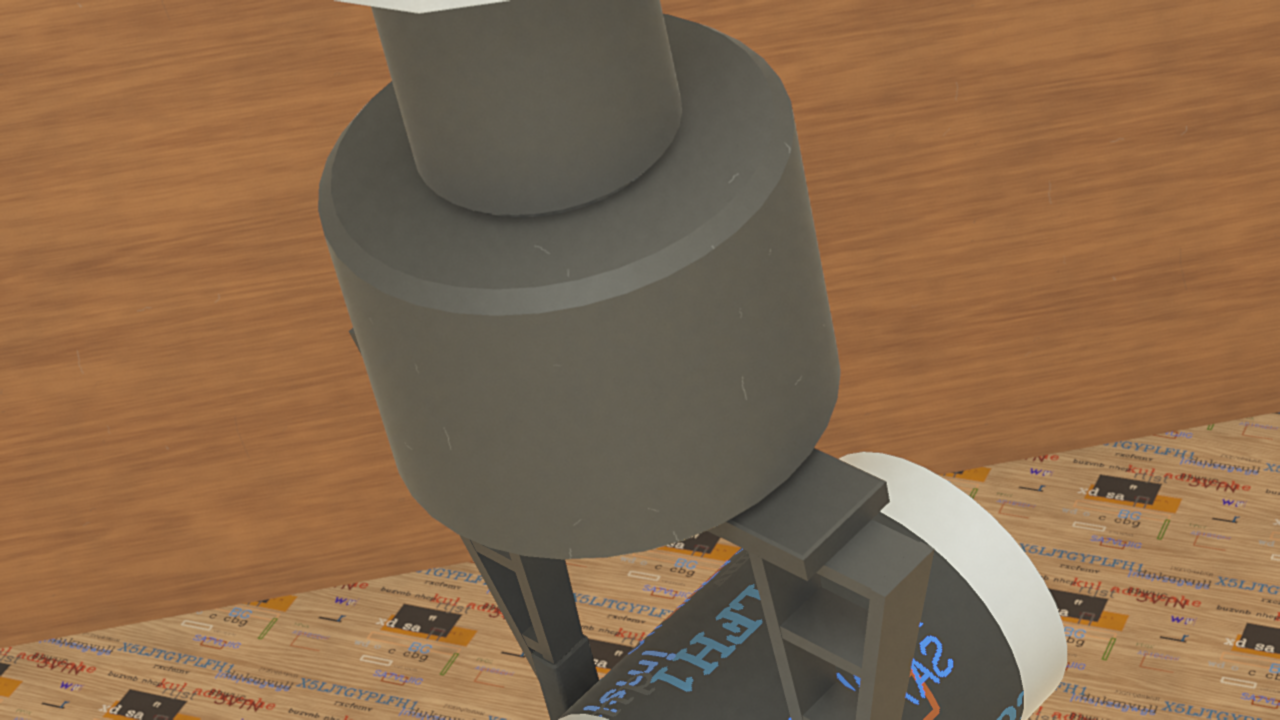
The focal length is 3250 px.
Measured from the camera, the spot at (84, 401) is 2.36 metres away.
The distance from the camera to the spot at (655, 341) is 0.53 metres.
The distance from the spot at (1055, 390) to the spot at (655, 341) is 2.02 metres.
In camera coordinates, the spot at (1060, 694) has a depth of 2.31 metres.
